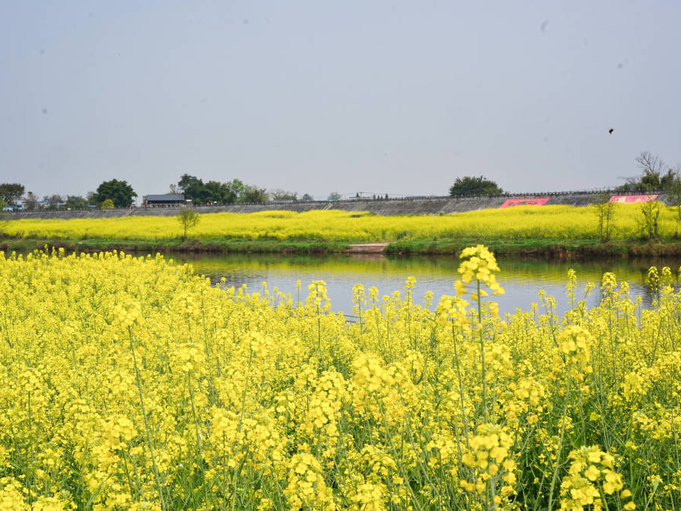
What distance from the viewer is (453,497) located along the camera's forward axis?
12.5ft

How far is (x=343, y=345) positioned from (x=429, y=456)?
3282mm

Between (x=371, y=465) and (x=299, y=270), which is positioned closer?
(x=371, y=465)

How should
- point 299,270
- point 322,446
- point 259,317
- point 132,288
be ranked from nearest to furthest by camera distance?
point 322,446
point 259,317
point 132,288
point 299,270

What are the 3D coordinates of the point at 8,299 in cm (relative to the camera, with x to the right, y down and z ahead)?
(-751, 99, 1275)

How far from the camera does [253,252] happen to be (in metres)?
40.6

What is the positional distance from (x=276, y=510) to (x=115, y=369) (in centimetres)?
246

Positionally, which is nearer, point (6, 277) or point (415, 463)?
point (415, 463)

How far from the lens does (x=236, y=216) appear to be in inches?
2558

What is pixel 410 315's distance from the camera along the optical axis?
30.2ft

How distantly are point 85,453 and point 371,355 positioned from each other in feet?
7.02

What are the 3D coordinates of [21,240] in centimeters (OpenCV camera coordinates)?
(-2600, -118, 4583)

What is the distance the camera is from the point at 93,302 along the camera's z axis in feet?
44.5

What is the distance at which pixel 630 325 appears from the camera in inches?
324

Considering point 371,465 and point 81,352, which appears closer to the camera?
point 371,465

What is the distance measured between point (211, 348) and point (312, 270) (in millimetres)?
20915

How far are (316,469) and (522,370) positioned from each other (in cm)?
338

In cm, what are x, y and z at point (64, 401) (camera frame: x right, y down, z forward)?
(-265, 141, 541)

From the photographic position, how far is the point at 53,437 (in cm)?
520

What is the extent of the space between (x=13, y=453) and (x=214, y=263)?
28.8m

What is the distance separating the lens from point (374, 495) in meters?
2.64

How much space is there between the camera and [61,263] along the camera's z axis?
19657mm

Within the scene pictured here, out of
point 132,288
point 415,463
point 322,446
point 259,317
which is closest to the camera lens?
point 415,463
